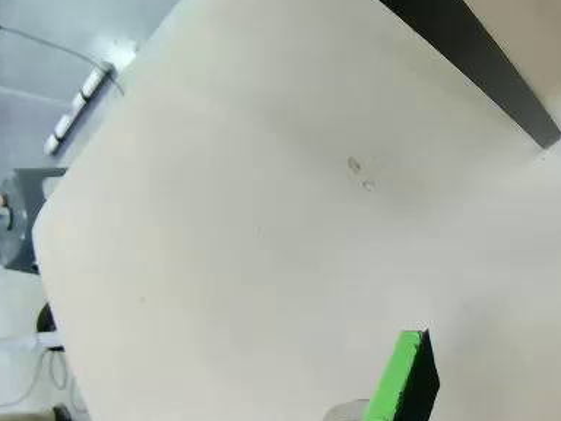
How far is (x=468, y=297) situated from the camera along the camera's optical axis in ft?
0.649

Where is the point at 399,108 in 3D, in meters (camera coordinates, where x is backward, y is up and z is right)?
(-0.216, 0.043, 0.050)

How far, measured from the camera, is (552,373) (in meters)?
0.182

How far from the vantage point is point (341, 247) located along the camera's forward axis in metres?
0.219

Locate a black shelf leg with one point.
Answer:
(465, 48)

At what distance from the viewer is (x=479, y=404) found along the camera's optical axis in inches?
7.54

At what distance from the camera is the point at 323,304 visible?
8.61 inches

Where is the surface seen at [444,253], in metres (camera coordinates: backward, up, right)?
(-0.203, -0.017, 0.065)

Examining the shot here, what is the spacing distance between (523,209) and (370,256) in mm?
66

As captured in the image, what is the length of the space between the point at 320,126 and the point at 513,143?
0.272 ft

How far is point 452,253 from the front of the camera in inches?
7.95

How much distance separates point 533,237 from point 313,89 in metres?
0.114

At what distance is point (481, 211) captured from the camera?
0.200 m

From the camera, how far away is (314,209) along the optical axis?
224 mm
